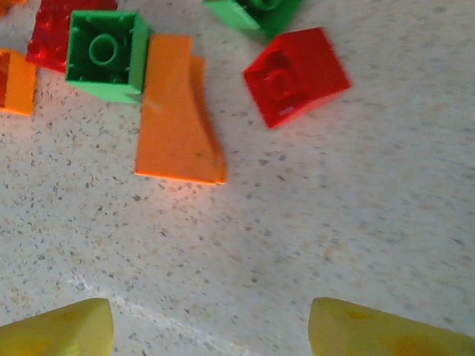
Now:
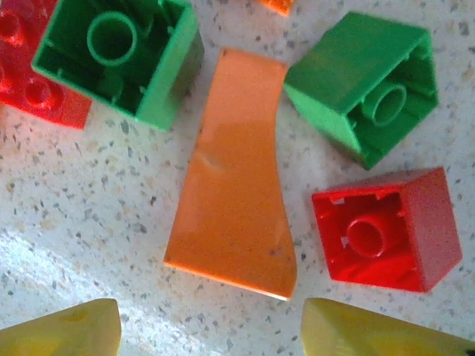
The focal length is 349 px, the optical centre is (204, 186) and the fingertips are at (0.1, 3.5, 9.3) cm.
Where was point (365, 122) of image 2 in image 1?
[255, 7]
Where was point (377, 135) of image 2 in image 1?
[271, 18]
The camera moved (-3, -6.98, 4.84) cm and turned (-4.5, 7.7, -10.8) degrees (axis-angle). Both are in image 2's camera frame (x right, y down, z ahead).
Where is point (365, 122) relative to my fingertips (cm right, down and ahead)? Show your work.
Match in image 1: (255, 7)
Lens distortion: small
With the camera's turn undone = (255, 7) rotated by (4.5, -7.7, 10.8) degrees = (245, -17)
Disparity in y = -17 - 122 = -139 px
Pixels from centre = -17 - 186 = -203 px
Depth = (focal length × move down - pixels from centre × move ahead) / disparity = (349 × (-6.98) - (-203) × 4.84) / (-139) = (-2436.02 - (-982.52)) / (-139) = -1453.5 / (-139) = 10.5 cm
Right of the camera = (x - centre x) × depth / focal length = (365 - 204) × 10.5 / 349 = 4.8 cm
Down from the camera = (y - centre y) × depth / focal length = (122 - 186) × 10.5 / 349 = -1.9 cm
Offset = (right, down, depth) - fingertips = (4.8, -1.9, 10.5) - (0.1, 3.5, 9.3) = (4.7, -5.4, 1.2) cm
Would the fingertips close on that exact spot? no
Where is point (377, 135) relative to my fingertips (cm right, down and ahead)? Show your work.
Match in image 1: (271, 18)
Lens distortion: small
With the camera's turn undone = (271, 18) rotated by (4.5, -7.7, 10.8) degrees = (258, -1)
Disparity in y = -1 - 135 = -136 px
Pixels from centre = -1 - 186 = -187 px
Depth = (focal length × move down - pixels from centre × move ahead) / disparity = (349 × (-6.98) - (-187) × 4.84) / (-136) = (-2436.02 - (-905.08)) / (-136) = -1530.94 / (-136) = 11.3 cm
Right of the camera = (x - centre x) × depth / focal length = (377 - 204) × 11.3 / 349 = 5.6 cm
Down from the camera = (y - centre y) × depth / focal length = (135 - 186) × 11.3 / 349 = -1.7 cm
Offset = (right, down, depth) - fingertips = (5.6, -1.7, 11.3) - (0.1, 3.5, 9.3) = (5.5, -5.2, 2.0) cm
Would the fingertips close on that exact spot? no
